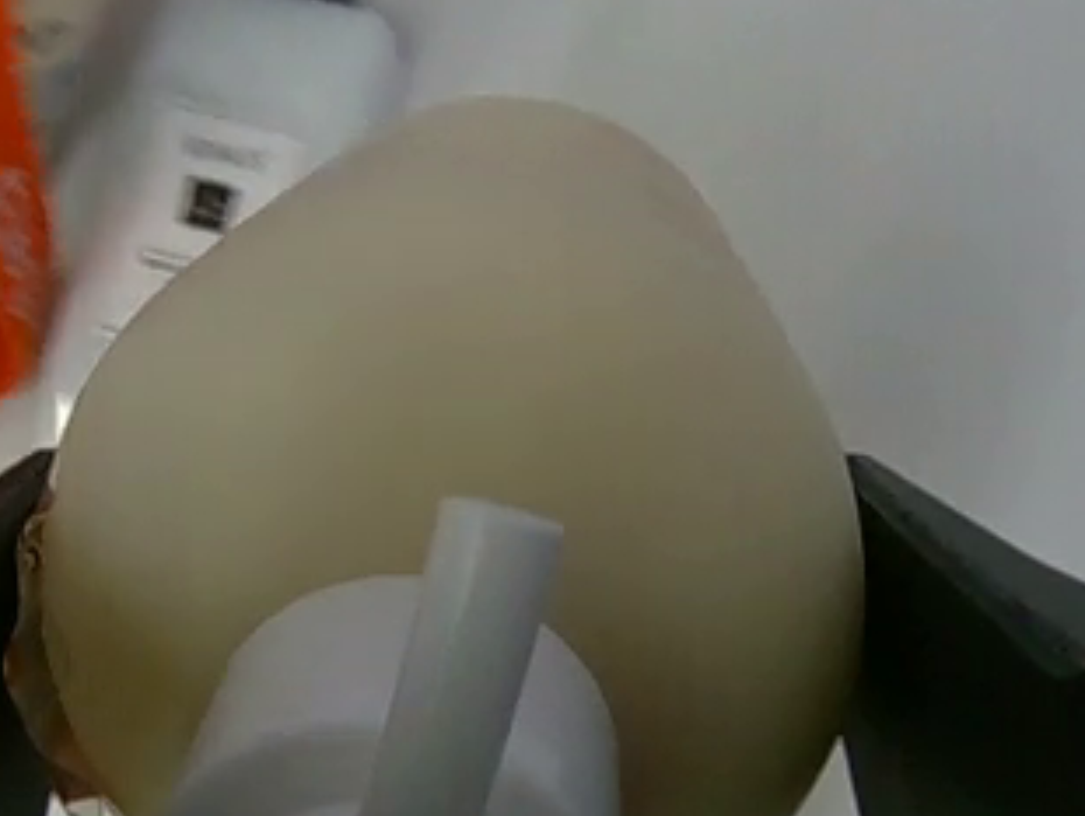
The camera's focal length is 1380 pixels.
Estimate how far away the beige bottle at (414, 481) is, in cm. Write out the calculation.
Actual size ≈ 6.9 cm
Endpoints: (77, 411), (858, 575)
Size in the image = √((858 − 77)² + (575 − 411)²) = 798 px
Distance from the camera = focal length × actual size / size in the image = 1380 × 6.9 / 798 = 11.9 cm
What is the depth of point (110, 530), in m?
0.11
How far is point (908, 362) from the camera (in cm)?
43.1
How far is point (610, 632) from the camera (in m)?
0.11
